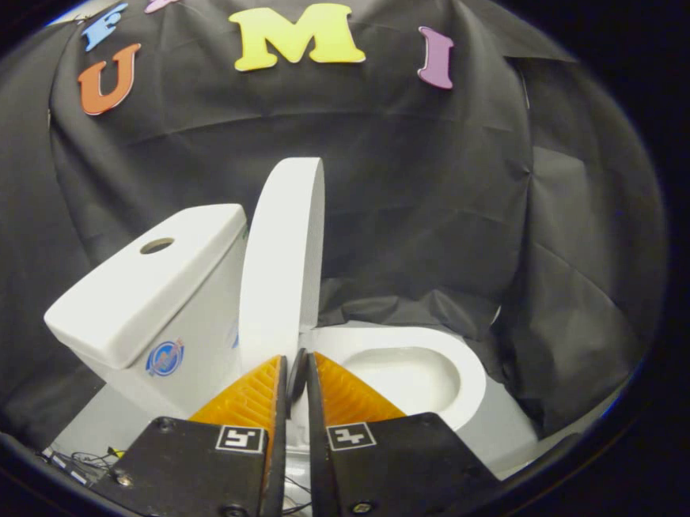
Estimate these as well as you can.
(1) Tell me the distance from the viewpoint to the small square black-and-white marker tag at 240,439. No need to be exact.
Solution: 0.06 m
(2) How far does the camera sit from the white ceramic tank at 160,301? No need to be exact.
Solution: 0.18 m
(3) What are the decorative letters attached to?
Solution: The dark cloth backdrop
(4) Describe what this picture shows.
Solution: A gripper with orange ridged fingers points at a white toilet with its lid raised, in front of a black cloth backdrop decorated with colourful letters.
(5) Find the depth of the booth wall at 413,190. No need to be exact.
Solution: 0.90 m
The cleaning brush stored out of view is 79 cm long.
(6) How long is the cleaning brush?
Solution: The cleaning brush is 79 cm long.
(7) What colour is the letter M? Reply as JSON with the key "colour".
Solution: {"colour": "yellow"}
